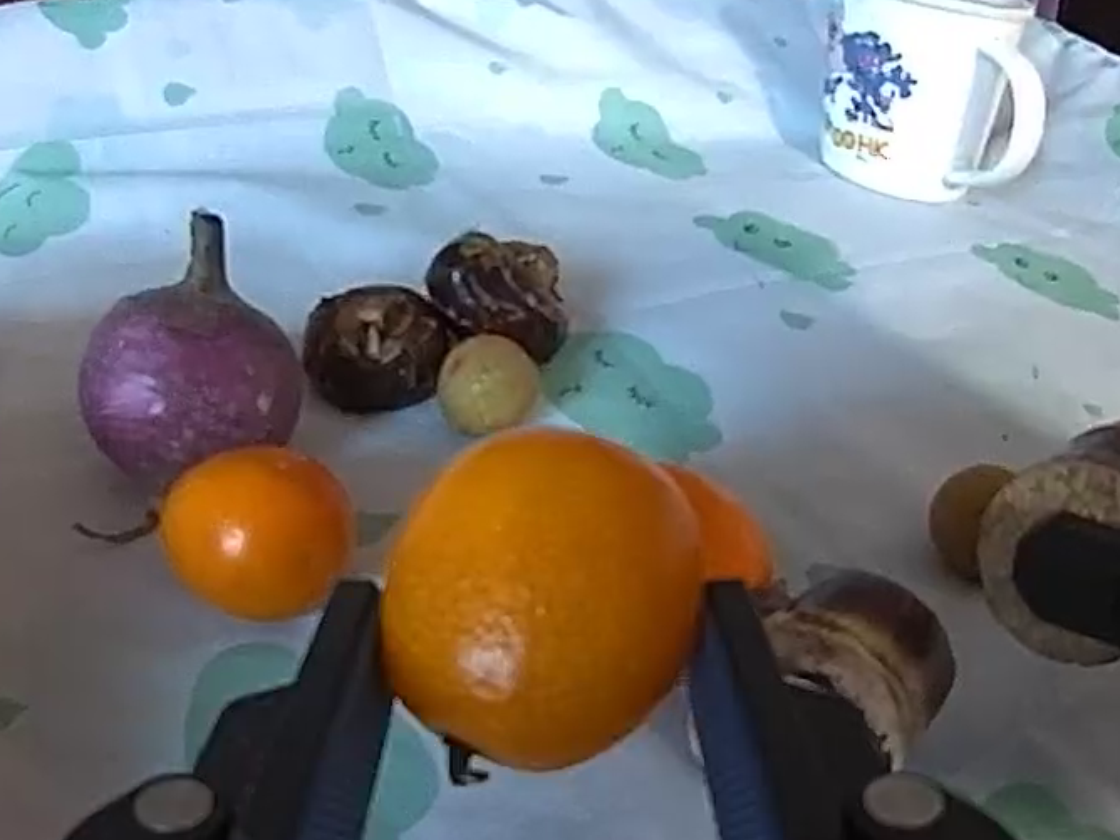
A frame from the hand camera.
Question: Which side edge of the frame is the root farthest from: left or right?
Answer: Right.

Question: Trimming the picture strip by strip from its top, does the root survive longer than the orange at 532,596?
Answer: No.

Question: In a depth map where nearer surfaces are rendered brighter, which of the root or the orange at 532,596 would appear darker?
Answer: The root.

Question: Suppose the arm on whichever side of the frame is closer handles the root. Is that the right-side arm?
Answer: No.

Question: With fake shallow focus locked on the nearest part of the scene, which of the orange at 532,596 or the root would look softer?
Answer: The root.

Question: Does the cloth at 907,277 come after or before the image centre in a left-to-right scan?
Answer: After.

